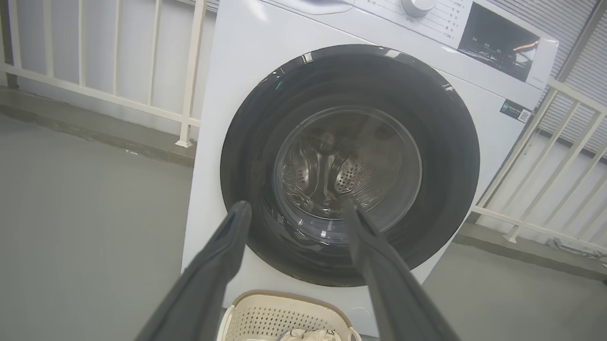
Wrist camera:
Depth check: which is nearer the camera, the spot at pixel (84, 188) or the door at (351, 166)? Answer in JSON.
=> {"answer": "door at (351, 166)"}
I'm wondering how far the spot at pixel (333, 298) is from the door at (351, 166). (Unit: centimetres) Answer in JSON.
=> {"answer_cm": 34.1}
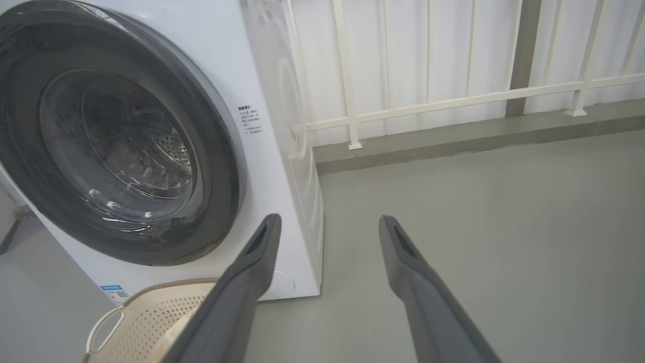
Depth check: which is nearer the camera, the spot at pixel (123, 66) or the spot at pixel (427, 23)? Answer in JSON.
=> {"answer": "spot at pixel (123, 66)"}
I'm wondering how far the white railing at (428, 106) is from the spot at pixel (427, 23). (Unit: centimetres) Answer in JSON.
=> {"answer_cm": 35.4}
